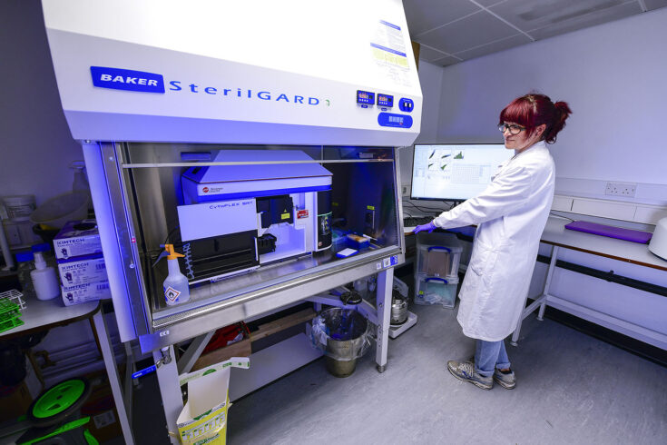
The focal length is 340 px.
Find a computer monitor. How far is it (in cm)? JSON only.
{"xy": [455, 169], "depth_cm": 182.7}
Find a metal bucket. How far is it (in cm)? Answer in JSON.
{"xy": [343, 340], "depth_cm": 142.6}
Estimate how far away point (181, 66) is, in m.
0.750
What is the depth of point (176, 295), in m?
0.880
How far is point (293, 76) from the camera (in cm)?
88.1
